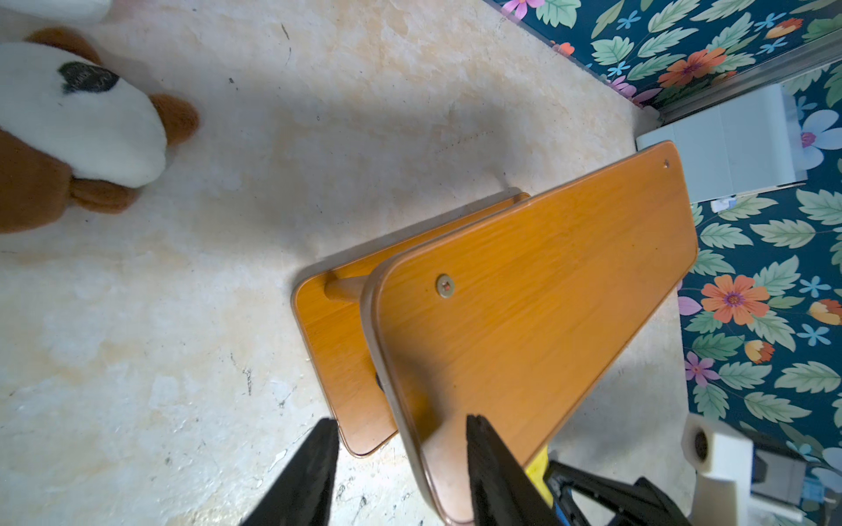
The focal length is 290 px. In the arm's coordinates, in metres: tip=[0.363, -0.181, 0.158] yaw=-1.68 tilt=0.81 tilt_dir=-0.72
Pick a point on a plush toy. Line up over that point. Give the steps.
Plush toy: at (86, 134)
Spot straight below the gripper: (407, 430)
Error right in the picture ~ -0.119 m
Error up in the picture ~ 0.118 m
Picture right, in the arm's axes = (cos(yaw), sin(yaw)) = (cos(-1.68), sin(-1.68)) = (-0.109, -0.994)
Picture up, in the arm's axes = (-sin(yaw), cos(yaw)) = (0.994, -0.109)
Move = error right * picture right + error up * picture up = -0.119 * (-0.109, -0.994) + 0.118 * (0.994, -0.109) = (0.130, 0.105) m
Goal = tip + move = (0.363, -0.181) + (0.130, 0.105) = (0.493, -0.076) m
Distance to move = sqrt(0.130**2 + 0.105**2) = 0.167 m
Already lined up (within 0.02 m)? 0.167 >= 0.02, so no
